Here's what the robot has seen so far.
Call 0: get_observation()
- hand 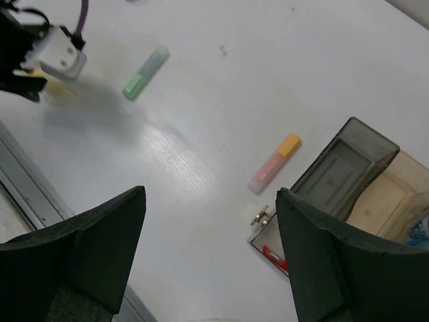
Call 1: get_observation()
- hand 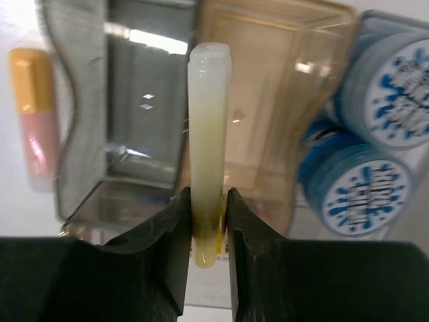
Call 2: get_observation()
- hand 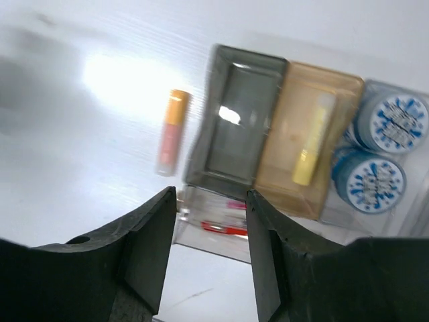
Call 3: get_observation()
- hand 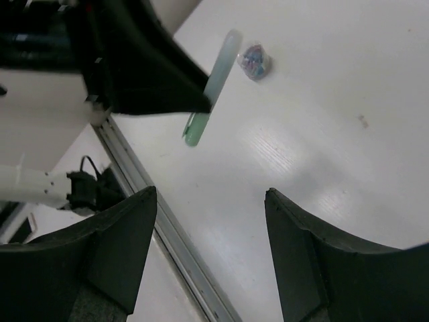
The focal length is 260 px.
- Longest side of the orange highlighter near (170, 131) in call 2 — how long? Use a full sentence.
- The real-world length of the orange highlighter near (170, 131) in call 2 comes to approximately 121 mm.
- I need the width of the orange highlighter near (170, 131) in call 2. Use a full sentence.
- To fit around the orange highlighter near (170, 131) in call 2, the fingers should spread 28 mm.
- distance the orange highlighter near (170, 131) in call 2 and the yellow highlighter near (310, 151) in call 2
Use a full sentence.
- The segment joining the orange highlighter near (170, 131) in call 2 and the yellow highlighter near (310, 151) in call 2 has a length of 182 mm.
